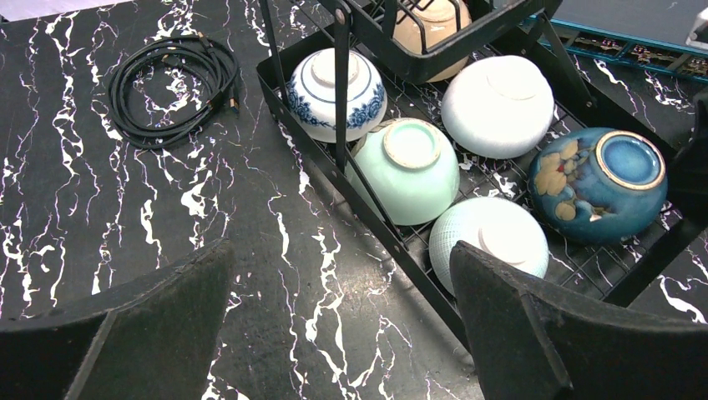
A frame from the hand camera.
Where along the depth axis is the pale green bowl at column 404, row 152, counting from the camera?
Maybe 33 centimetres.
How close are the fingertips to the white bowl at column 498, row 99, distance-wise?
roughly 29 centimetres
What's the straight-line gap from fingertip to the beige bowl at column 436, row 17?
Something like 34 centimetres.
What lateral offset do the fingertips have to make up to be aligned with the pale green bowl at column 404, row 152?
Something like 5 centimetres to the right.
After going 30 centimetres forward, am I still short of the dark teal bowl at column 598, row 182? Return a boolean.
false
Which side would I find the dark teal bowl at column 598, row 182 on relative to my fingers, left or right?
From what I can see, right.
